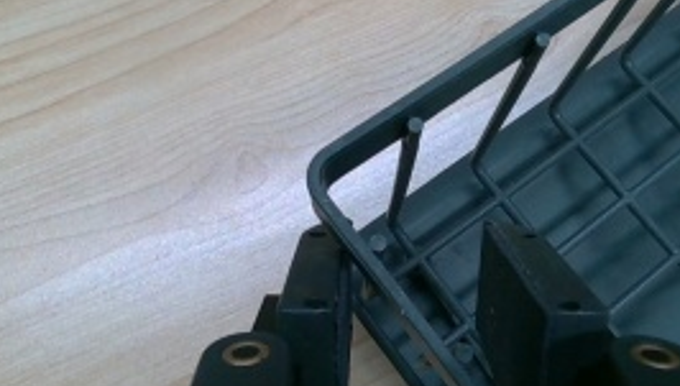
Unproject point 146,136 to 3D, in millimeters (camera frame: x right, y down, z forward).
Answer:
(-68, -19, 200)

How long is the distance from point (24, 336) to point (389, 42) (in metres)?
0.161

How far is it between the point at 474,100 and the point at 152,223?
0.121 m

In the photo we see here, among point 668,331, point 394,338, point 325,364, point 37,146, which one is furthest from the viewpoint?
point 37,146

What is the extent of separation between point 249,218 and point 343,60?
69mm

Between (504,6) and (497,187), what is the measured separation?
0.268 feet

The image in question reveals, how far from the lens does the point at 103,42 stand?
213 mm

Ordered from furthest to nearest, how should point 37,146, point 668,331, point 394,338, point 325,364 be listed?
point 37,146 > point 668,331 > point 394,338 > point 325,364

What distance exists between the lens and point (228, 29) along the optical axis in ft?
0.701

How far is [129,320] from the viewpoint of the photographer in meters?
0.179

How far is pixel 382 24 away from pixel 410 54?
16mm

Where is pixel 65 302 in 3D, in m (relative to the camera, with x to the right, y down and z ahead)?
(-0.089, 0.036, 0.181)

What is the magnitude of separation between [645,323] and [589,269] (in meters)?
0.026

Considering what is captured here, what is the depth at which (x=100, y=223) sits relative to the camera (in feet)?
0.623

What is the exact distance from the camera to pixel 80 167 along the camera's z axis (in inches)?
7.74

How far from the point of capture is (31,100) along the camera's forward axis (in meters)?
0.205

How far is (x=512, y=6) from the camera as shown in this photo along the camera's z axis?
216mm

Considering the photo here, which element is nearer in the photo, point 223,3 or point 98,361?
point 98,361

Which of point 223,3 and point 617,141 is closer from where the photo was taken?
point 617,141

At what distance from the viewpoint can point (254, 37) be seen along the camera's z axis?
0.698ft

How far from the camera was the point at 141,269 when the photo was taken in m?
0.185

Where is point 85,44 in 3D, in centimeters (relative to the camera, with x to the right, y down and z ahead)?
(-9.3, -5.4, 21.2)
